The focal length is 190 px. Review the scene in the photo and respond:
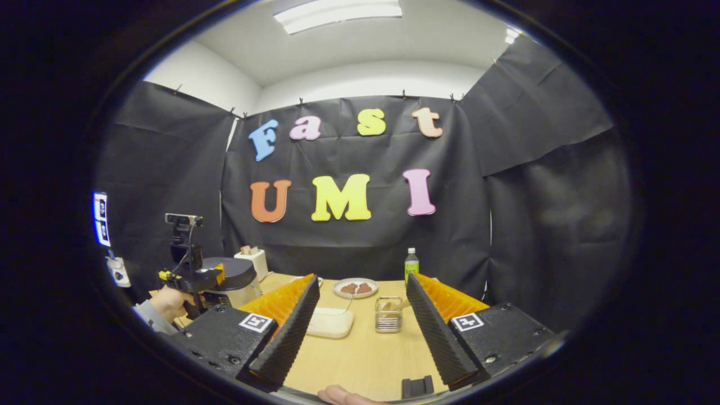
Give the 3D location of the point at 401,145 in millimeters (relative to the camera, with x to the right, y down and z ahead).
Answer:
(266, -451, 1101)

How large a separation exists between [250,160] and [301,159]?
45.1cm

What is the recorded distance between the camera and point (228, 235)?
98.0cm

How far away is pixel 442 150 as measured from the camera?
3.398 feet

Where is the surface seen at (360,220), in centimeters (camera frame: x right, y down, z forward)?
(-0.4, 9.4, 106.2)

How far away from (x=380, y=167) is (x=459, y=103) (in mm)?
998

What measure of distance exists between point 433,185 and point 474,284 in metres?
0.781

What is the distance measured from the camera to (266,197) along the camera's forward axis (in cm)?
110.2

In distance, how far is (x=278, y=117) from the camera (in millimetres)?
1188

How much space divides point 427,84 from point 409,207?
138.5 cm

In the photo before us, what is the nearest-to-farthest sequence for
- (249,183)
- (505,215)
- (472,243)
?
(505,215) → (472,243) → (249,183)

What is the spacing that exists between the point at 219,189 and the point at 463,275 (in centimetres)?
178.6

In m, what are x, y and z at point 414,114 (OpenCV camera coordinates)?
(0.403, -0.779, 1.134)

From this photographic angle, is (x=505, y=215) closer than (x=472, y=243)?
Yes

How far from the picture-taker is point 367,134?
1147 millimetres

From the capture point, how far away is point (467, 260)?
36.21 inches

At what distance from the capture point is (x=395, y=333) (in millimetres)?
392

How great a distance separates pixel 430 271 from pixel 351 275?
0.474 metres

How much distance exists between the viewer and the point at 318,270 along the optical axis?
3.351ft

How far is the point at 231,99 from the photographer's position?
1172 millimetres

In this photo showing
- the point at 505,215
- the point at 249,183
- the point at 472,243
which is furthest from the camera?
the point at 249,183

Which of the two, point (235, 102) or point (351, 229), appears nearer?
point (351, 229)

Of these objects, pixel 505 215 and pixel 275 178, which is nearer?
pixel 505 215
